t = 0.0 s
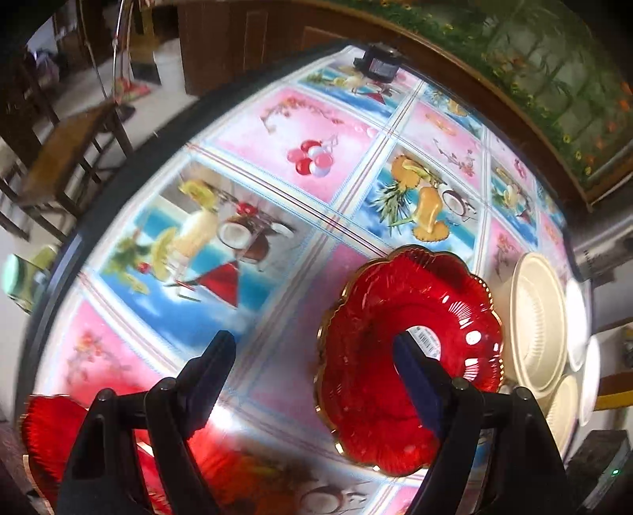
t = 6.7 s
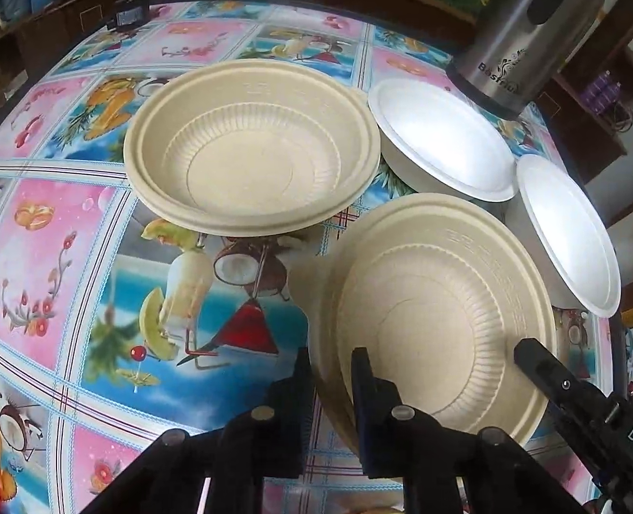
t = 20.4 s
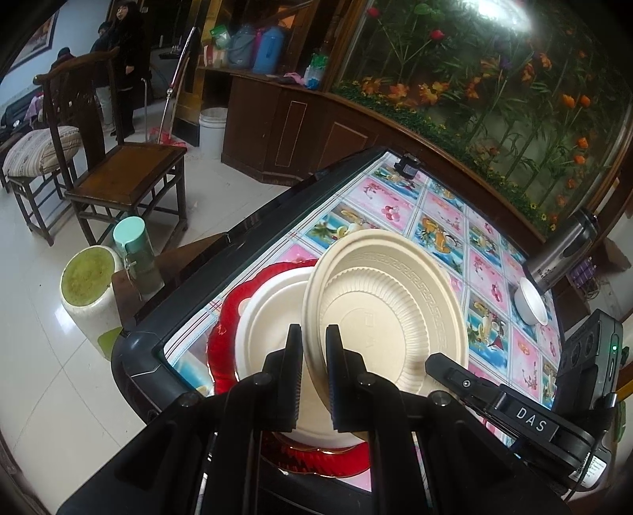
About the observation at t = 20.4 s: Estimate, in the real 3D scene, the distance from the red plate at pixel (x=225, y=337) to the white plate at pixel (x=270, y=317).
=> 0.038 m
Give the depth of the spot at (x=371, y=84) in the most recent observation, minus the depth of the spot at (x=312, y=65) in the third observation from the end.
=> 0.819 m
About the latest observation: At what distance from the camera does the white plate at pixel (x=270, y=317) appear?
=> 0.175 m
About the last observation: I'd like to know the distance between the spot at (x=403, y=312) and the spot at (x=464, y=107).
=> 1.374 m
